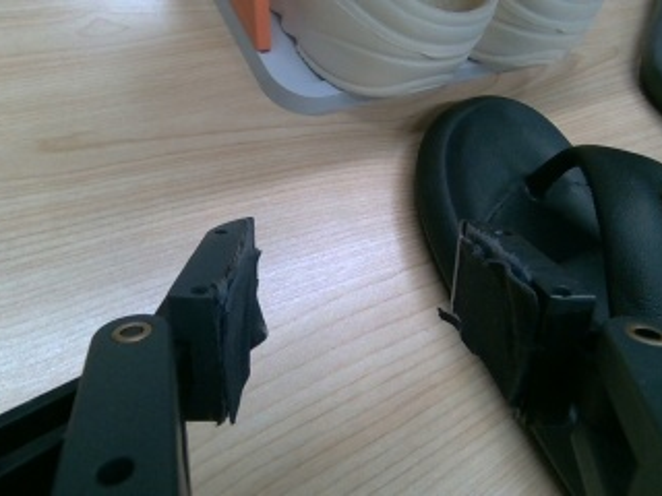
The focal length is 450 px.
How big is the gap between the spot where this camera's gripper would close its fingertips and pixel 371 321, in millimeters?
76

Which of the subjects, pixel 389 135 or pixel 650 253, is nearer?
pixel 650 253

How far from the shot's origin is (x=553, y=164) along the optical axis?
0.700ft

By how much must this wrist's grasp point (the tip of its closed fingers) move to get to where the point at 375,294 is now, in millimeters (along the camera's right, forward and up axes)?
(13, 78, -13)

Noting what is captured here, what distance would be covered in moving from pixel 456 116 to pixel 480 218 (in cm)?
5.4

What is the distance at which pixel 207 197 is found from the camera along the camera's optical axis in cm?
18.2

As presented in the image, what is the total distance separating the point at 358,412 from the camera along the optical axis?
168 millimetres

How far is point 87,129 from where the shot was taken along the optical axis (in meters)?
0.176

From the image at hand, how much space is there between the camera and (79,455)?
48mm

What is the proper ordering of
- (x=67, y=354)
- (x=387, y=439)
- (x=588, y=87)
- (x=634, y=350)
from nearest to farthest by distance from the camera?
(x=634, y=350) < (x=67, y=354) < (x=387, y=439) < (x=588, y=87)

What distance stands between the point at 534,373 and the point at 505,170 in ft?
0.540

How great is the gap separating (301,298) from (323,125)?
0.298ft

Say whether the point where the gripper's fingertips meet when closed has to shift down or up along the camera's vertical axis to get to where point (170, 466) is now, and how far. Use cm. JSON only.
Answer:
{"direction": "down", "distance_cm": 1.7}

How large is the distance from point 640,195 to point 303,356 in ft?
0.476

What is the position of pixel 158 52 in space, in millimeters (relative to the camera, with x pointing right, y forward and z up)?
(-80, 204, 91)

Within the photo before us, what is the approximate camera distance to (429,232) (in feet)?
0.658

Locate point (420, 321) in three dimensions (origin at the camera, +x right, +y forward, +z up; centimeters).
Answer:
(3.8, 19.3, -3.1)

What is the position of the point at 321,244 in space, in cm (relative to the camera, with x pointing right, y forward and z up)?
(-0.4, 19.2, 0.1)

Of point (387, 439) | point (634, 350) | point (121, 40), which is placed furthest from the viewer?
point (121, 40)

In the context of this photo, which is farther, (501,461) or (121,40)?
(121,40)

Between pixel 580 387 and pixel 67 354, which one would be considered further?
pixel 67 354

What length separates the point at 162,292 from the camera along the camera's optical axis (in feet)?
0.527

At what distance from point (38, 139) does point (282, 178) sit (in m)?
0.098

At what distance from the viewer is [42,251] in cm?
15.2

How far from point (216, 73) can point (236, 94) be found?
0.049 feet

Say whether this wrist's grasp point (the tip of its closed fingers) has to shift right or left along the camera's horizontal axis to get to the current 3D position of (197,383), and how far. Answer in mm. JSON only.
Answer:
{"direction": "left", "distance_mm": 28}

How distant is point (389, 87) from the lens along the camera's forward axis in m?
0.207
